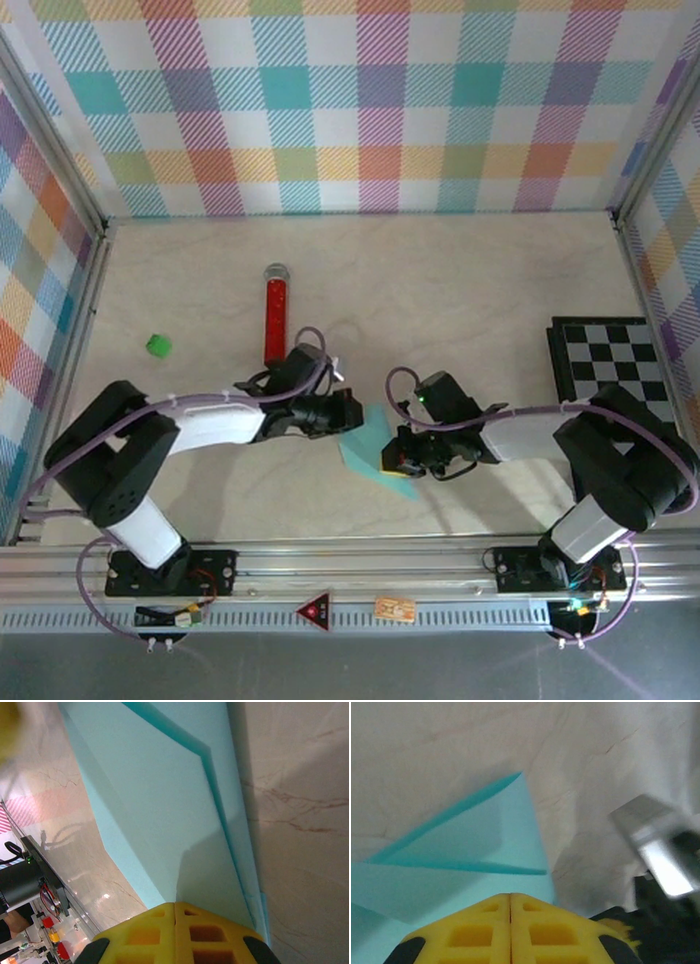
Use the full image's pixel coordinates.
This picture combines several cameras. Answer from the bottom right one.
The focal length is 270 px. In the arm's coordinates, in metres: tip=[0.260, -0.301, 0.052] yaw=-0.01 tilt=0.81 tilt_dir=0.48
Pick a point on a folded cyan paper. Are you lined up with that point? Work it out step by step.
Folded cyan paper: at (464, 854)
Spot straight below the gripper: (459, 882)
Offset right in the image ≈ 0.003 m
Offset up in the image ≈ 0.012 m
Image right, in the arm's axes = (cos(yaw), sin(yaw)) = (cos(-0.01), sin(-0.01)) = (1.000, -0.010)
Image up, in the arm's axes = (-sin(yaw), cos(yaw)) = (0.010, 1.000)
Move = offset right * image right + offset up * image up = 0.003 * (1.000, -0.010) + 0.012 * (0.010, 1.000) = (0.003, 0.012) m
Target = tip + move = (0.260, -0.301) + (0.003, 0.012) = (0.263, -0.289) m
Distance to move = sqrt(0.003^2 + 0.012^2) = 0.012 m
Lined up (within 0.02 m)? 0.012 < 0.02, so yes
